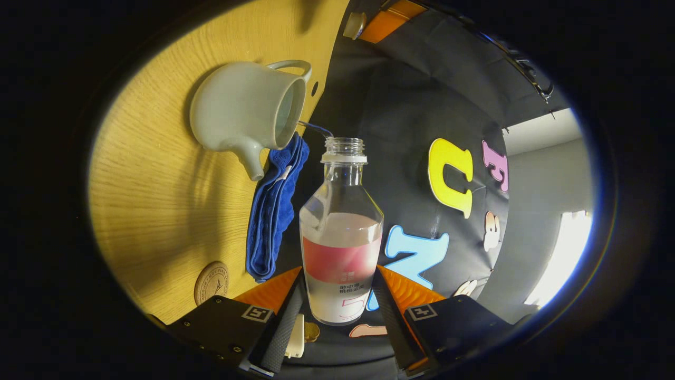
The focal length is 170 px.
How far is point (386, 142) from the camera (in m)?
0.566
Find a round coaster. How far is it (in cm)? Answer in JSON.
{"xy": [214, 277], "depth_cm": 15.6}
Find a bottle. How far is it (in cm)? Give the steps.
Pixel: (340, 214)
Endpoints: (300, 231), (382, 231)
Size in the image = 382 - 300 = 82 px
Physical size ~ 5.3 cm
Depth = focal length * physical size / size in the image = 170 * 5.3 / 82 = 11.0 cm
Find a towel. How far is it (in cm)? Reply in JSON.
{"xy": [272, 212], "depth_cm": 29.8}
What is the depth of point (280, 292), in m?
0.093
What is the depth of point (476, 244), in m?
0.638
